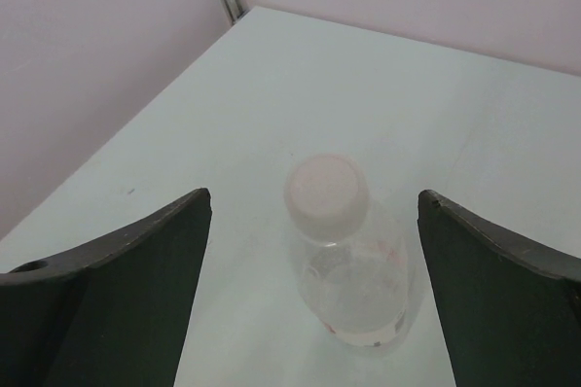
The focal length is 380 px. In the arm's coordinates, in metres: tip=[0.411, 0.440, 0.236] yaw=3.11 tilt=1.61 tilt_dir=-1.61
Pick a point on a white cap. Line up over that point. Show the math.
White cap: pixel (327, 196)
Spot straight below the gripper: (312, 198)
Error right in the picture ≈ 0.007 m
Error up in the picture ≈ -0.003 m
Picture right, in the arm's axes = (cos(yaw), sin(yaw)) = (cos(3.11), sin(3.11)) = (-1.000, 0.032)
Picture up, in the arm's axes = (-sin(yaw), cos(yaw)) = (-0.032, -1.000)
Move = error right × picture right + error up × picture up = 0.007 × (-1.000, 0.032) + (-0.003) × (-0.032, -1.000) = (-0.007, 0.003) m
New position = tip + move = (0.411, 0.440) + (-0.007, 0.003) = (0.404, 0.443) m
Distance to move = √((-0.007)² + 0.003²) = 0.008 m
Already lined up (within 0.02 m)? 0.008 < 0.02, so yes
